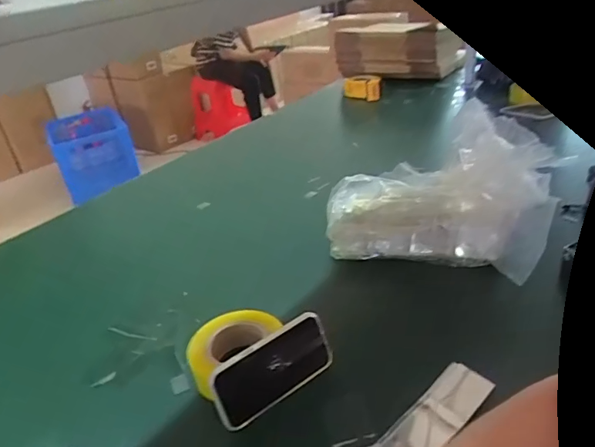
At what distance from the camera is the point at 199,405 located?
598 millimetres

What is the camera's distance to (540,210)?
773 mm

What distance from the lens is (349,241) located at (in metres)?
0.880

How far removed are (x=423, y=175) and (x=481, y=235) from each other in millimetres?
227

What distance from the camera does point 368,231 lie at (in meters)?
0.877

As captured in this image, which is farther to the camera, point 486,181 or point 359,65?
point 359,65

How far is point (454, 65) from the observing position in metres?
2.290

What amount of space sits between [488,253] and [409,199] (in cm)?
19.1

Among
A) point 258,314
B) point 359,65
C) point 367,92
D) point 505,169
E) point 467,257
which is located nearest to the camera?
point 258,314

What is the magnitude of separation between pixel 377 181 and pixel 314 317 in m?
0.455

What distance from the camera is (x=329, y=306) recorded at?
0.881 meters

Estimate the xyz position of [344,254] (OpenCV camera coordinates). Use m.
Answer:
(0.086, 0.058, 0.889)

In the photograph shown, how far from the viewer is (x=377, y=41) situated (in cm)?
268.6

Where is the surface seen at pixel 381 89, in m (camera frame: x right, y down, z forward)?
(0.336, -0.536, 1.921)

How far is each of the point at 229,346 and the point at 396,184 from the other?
510 millimetres

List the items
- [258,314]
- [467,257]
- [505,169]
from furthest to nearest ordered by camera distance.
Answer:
1. [505,169]
2. [467,257]
3. [258,314]

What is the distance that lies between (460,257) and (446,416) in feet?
1.042

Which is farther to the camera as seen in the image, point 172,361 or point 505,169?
point 505,169

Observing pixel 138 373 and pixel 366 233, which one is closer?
pixel 138 373

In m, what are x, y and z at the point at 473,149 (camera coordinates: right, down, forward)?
(0.323, -0.136, 0.884)

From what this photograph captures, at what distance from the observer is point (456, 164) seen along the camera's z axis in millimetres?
926

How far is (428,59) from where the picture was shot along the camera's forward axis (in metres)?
2.689

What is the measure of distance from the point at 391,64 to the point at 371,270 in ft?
6.450
